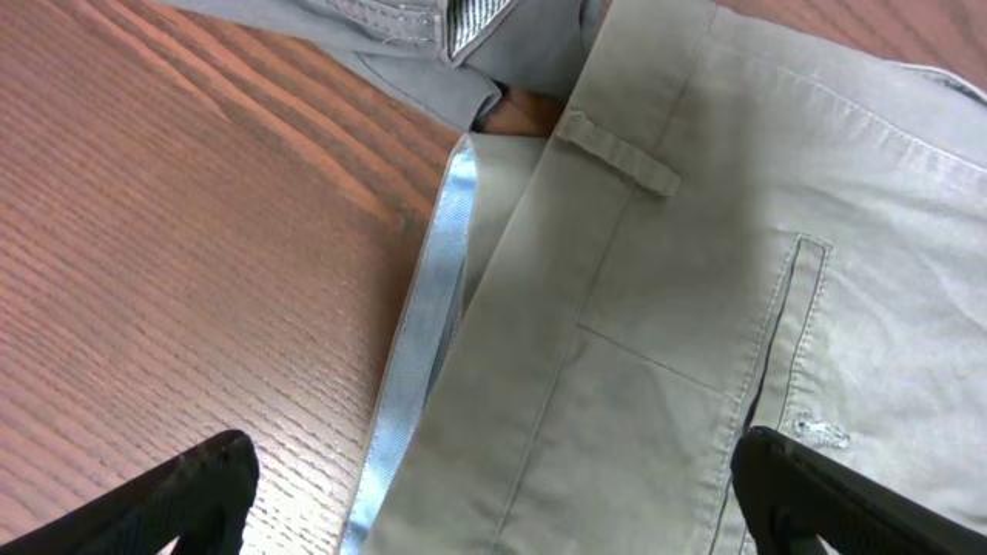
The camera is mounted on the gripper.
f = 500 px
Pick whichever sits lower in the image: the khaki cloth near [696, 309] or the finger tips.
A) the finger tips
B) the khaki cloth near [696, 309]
A
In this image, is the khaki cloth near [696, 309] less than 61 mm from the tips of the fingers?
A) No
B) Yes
A
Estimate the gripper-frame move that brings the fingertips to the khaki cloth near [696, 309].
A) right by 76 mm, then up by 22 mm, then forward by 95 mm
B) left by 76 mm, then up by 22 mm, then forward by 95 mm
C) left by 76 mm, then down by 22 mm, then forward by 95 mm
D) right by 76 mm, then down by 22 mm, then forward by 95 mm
D
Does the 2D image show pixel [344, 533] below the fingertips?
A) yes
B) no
A
